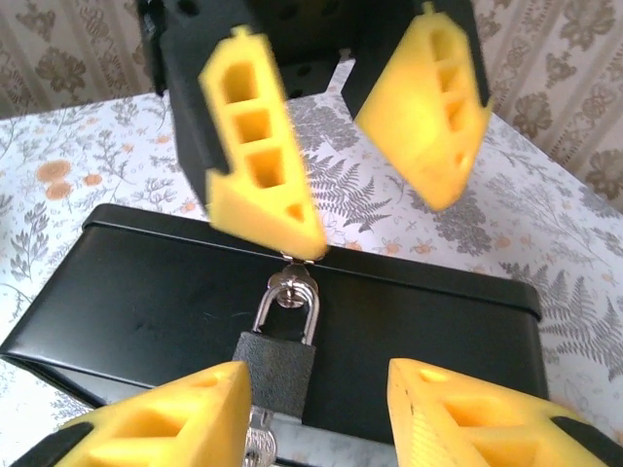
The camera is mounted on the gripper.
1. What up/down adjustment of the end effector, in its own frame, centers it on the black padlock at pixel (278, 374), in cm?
Down: 3.8 centimeters.
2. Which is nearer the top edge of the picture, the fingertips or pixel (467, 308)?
Pixel (467, 308).
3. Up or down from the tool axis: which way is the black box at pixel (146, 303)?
Down.
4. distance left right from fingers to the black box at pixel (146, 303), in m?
Left: 0.077 meters.
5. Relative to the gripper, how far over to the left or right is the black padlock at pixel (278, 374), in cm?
Left: 1.4 centimeters.
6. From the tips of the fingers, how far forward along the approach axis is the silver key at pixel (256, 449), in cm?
2.2 centimeters.
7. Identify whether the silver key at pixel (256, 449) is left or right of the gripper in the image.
Left.
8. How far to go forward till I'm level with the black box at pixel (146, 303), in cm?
7.4 centimeters.
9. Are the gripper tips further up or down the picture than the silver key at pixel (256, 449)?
Up.
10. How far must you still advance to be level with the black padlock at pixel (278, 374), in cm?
3.9 centimeters.
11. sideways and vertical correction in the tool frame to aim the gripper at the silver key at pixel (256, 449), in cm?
Left: 2.2 centimeters / down: 5.8 centimeters.
